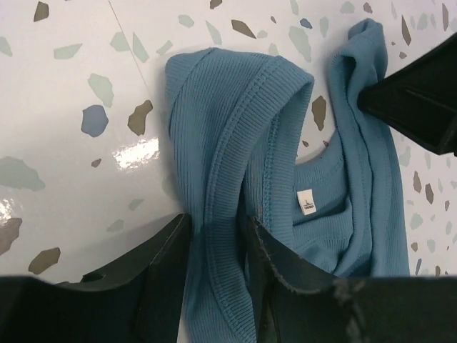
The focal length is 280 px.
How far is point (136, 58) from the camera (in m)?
0.145
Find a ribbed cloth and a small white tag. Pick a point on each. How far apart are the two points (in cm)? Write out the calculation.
Ribbed cloth: pixel (238, 103), depth: about 13.7 cm
Small white tag: pixel (305, 196), depth: about 18.8 cm
Difference across the image: about 6.7 cm
Depth difference = 18.8 - 13.7 = 5.1 cm
Straight-line distance = sqrt(difference across the image^2 + depth difference^2) = sqrt(6.7^2 + 5.1^2) = 8.4 cm
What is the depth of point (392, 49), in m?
0.244
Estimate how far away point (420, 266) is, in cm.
25.9
